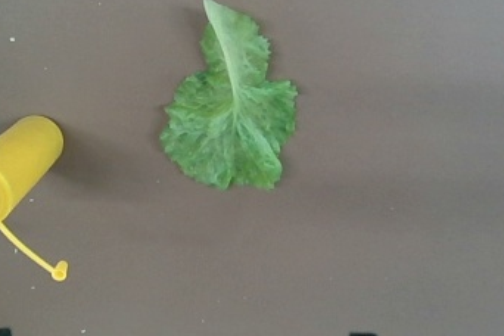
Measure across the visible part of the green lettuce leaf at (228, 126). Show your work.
Actual size ≈ 13.9 cm
Edges: (208, 183), (261, 36)
Size in the image = √((261 − 208)² + (183 − 36)²) = 156 px
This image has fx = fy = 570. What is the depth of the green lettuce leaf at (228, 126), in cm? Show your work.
Depth = focal length × actual size / size in the image = 570 × 13.9 / 156 = 50.8 cm
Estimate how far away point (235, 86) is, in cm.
47.5
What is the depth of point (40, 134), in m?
0.470
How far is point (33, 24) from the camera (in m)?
0.483
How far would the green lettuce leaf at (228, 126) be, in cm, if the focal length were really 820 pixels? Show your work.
Depth = focal length × actual size / size in the image = 820 × 13.9 / 156 = 73.1 cm
